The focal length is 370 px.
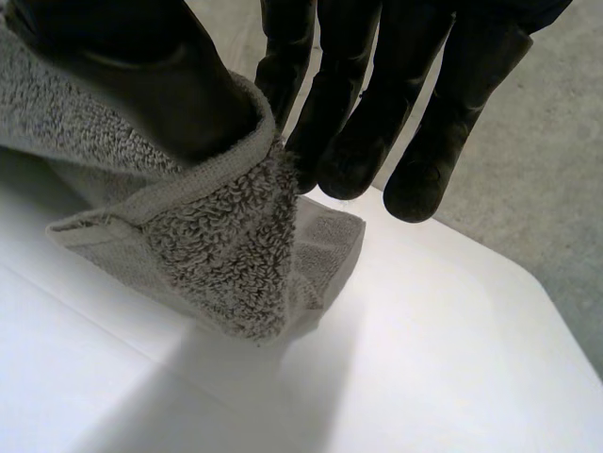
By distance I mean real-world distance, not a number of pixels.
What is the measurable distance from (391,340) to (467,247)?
36.6 centimetres

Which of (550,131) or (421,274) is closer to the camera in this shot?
(421,274)

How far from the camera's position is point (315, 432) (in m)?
0.199

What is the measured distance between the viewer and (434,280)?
0.423 metres

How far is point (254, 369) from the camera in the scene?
0.217m

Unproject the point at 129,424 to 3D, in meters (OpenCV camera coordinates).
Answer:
(-0.075, 0.089, 0.164)

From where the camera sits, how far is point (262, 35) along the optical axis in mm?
653

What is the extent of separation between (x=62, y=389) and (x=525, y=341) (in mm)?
422

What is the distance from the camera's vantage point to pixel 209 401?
189mm

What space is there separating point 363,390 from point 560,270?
572mm

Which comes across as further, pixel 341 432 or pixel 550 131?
pixel 550 131

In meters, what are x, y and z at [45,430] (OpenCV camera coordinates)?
(-0.102, 0.084, 0.149)

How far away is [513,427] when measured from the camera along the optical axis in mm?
266

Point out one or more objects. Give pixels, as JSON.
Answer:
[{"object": "towel", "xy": [225, 244]}]

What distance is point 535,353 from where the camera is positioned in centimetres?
38.3

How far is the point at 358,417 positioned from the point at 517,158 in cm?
54.4

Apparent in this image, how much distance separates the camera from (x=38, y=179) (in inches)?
11.12

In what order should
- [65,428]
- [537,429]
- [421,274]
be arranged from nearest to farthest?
1. [65,428]
2. [537,429]
3. [421,274]
